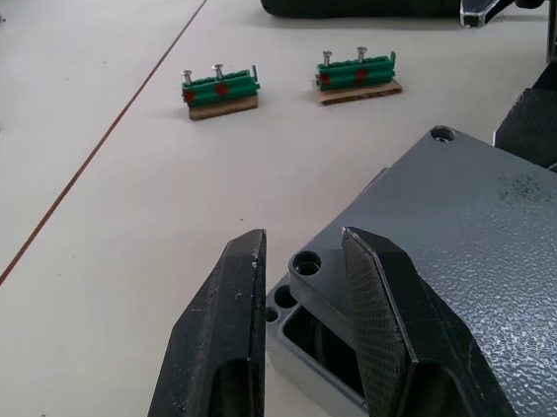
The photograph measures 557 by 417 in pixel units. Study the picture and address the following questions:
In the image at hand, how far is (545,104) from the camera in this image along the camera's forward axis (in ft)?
0.49

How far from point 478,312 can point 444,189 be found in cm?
3.9

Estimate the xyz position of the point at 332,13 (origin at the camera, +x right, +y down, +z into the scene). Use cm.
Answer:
(4.2, -15.2, 30.5)

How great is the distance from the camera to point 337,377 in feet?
0.36

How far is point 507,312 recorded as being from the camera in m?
0.09

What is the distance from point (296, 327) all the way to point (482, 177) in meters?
0.07

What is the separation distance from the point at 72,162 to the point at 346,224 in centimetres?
18.9

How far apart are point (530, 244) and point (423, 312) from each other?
0.06 meters

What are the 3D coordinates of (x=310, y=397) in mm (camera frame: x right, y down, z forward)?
(11, 64, 133)

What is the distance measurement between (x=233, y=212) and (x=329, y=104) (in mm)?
98

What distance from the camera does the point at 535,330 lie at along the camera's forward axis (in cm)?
9.1

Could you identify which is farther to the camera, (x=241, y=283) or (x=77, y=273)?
(x=77, y=273)

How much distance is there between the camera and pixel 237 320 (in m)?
0.06

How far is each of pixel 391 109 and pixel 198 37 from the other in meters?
0.17

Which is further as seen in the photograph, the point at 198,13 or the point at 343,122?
the point at 198,13

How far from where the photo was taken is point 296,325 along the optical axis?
11.6 cm

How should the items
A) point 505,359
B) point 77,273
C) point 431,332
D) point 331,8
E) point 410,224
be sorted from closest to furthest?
point 431,332
point 505,359
point 410,224
point 77,273
point 331,8

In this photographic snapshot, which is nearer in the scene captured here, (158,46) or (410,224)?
(410,224)

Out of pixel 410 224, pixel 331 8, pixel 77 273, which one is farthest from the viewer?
pixel 331 8

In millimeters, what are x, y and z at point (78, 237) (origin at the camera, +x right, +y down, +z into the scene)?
(-101, 14, 195)

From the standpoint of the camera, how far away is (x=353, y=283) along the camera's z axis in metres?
0.10

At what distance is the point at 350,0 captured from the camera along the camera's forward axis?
295 millimetres

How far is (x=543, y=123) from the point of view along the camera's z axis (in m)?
0.15
